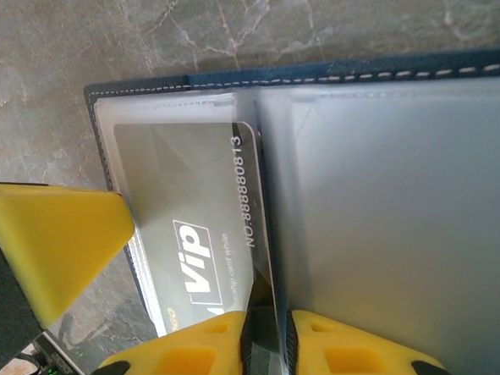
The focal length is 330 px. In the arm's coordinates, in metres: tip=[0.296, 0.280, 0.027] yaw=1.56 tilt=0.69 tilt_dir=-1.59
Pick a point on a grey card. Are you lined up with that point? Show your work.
Grey card: at (189, 220)
Spot straight below the gripper: (269, 324)
Gap right in the picture ≈ -0.027 m
Gap up in the picture ≈ 0.025 m
Picture right, in the arm's axes = (cos(yaw), sin(yaw)) = (cos(1.56), sin(1.56)) = (0.011, 1.000)
Picture up, in the arm's axes = (-sin(yaw), cos(yaw)) = (-1.000, 0.011)
Move = gap right · picture right + gap up · picture up = -0.027 · (0.011, 1.000) + 0.025 · (-1.000, 0.011) = (-0.025, -0.027) m
Target = tip + move = (0.296, 0.280) + (-0.025, -0.027) = (0.271, 0.253) m
Distance to move = √((-0.025)² + (-0.027)²) = 0.037 m
Lined up (within 0.02 m)? 0.037 ≥ 0.02, so no
